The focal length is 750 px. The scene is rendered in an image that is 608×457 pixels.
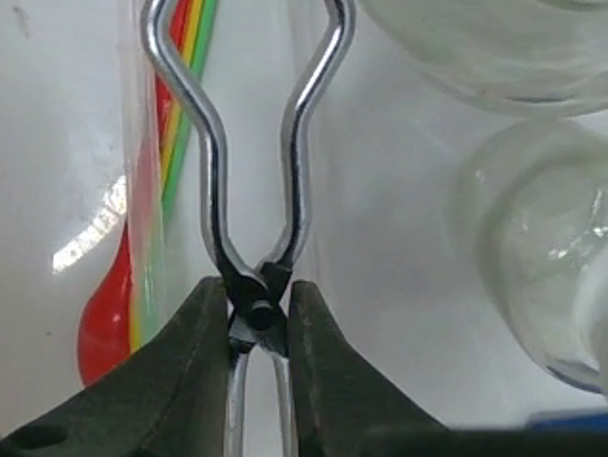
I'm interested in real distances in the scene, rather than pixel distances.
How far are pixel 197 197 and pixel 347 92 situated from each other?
0.145ft

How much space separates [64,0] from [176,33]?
2.7cm

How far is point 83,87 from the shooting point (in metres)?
0.17

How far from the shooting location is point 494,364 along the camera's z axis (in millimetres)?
202

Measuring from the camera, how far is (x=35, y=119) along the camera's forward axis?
0.570 ft

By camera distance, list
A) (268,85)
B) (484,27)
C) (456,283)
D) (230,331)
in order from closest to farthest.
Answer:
1. (484,27)
2. (230,331)
3. (268,85)
4. (456,283)

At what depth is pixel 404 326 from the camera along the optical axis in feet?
0.65

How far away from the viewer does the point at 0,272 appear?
0.19 meters

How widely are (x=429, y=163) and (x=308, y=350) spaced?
0.298ft

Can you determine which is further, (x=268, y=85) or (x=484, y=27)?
(x=268, y=85)

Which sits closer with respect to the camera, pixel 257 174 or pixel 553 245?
pixel 553 245

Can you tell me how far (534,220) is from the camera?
143mm

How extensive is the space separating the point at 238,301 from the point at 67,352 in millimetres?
77

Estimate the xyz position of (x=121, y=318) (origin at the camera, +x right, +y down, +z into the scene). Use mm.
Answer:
(-46, 22, 187)

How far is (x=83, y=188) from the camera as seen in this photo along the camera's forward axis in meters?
0.18

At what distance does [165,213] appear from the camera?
0.18 meters

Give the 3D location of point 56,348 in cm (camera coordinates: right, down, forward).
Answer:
(-6.5, 3.1, 19.4)

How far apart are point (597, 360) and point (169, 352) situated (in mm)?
67

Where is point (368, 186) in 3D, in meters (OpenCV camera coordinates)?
(0.016, -0.011, 0.185)

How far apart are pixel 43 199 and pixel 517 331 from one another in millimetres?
114

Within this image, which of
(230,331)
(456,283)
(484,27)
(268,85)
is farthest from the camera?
(456,283)

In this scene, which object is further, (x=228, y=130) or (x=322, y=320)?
(x=228, y=130)

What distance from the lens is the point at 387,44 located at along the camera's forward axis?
0.17 meters
